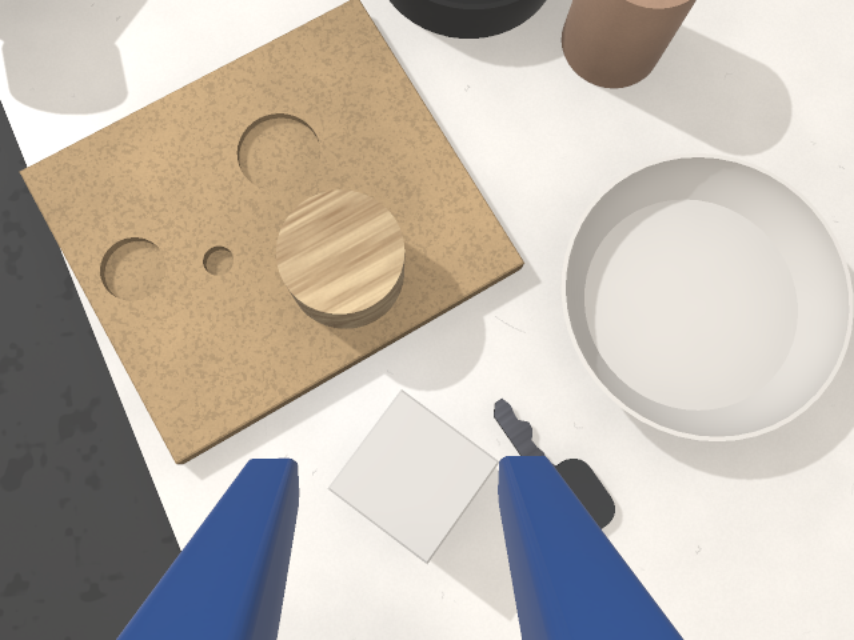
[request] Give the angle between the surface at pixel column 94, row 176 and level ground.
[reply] 0 degrees
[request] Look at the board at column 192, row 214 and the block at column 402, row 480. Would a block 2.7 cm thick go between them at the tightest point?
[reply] No
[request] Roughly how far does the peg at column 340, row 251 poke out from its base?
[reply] 2.2 cm
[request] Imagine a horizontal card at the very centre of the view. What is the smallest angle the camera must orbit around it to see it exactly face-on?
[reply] 11 degrees
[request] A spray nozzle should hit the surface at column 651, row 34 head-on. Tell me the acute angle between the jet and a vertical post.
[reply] 90 degrees
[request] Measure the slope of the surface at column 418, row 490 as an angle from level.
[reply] 0 degrees
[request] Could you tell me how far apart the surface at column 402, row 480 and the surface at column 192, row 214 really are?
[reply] 10.0 cm
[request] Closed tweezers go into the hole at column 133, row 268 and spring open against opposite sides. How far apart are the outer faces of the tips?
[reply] 1.9 cm
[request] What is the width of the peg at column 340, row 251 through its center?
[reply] 3.4 cm
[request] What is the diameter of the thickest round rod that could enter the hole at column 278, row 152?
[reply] 2.4 cm
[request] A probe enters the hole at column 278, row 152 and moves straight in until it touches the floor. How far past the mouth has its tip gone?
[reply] 0.3 cm
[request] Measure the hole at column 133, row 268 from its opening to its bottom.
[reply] 0.4 cm
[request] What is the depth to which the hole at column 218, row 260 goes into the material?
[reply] 0.4 cm
